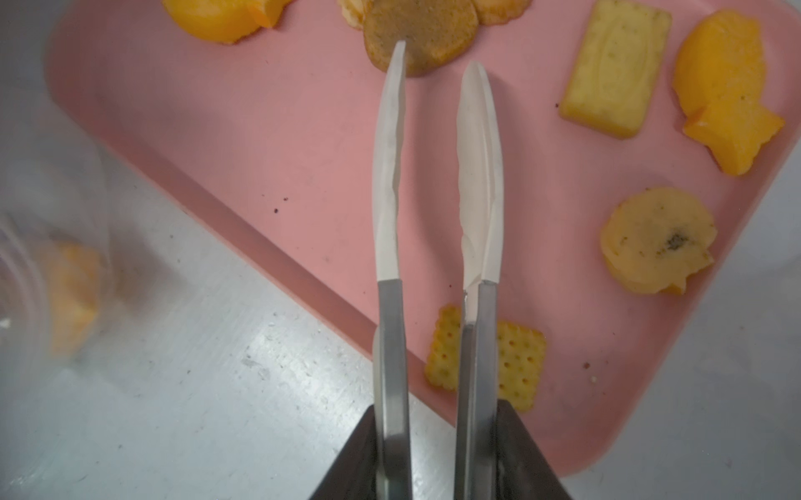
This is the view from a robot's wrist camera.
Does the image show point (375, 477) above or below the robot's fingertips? Below.
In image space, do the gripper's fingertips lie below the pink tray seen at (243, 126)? Yes.
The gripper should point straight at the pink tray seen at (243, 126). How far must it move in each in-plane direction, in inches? Left by 3.6 in and up by 3.2 in.
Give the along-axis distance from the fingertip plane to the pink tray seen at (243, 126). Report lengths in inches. 3.6 in.
